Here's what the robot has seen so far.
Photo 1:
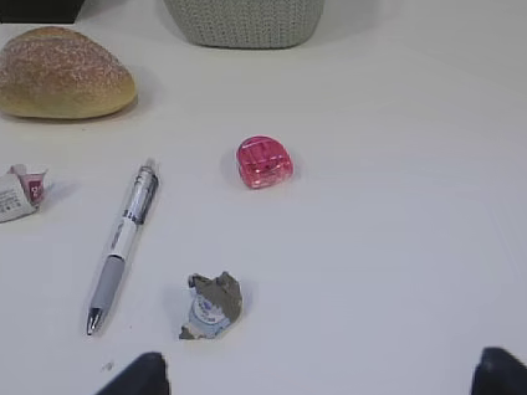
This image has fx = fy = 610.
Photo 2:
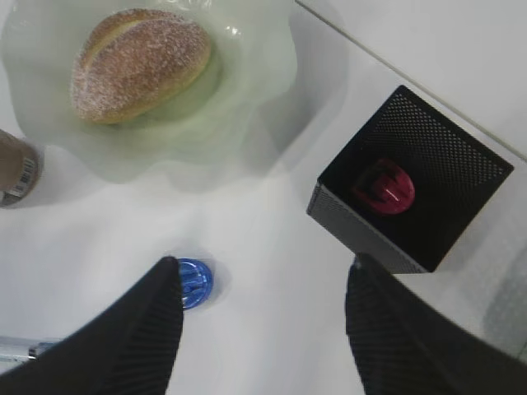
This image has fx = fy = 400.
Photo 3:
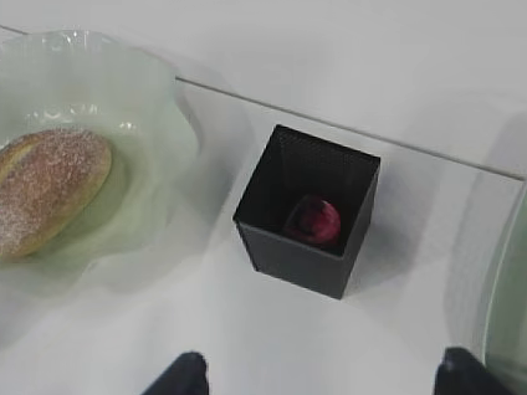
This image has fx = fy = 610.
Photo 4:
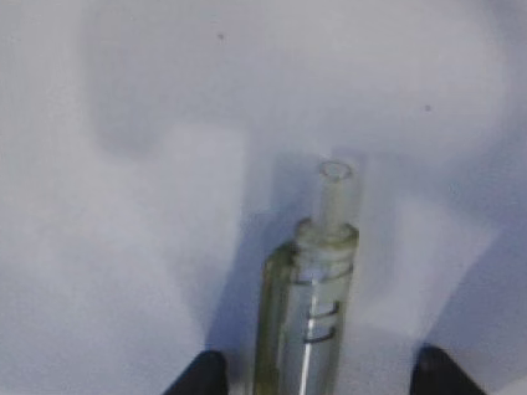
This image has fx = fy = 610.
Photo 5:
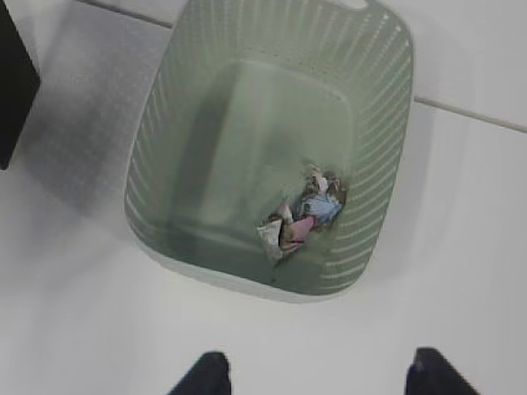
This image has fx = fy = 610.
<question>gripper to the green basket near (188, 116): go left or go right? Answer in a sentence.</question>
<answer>It's left for the green basket near (188, 116).</answer>
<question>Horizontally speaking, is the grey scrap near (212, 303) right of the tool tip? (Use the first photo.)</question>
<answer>Nope.</answer>
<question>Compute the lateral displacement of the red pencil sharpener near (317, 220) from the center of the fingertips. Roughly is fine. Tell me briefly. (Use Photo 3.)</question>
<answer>6 millimeters right, more or less.</answer>
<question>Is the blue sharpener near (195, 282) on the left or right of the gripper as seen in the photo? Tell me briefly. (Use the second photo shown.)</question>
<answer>Confirmed: left.</answer>
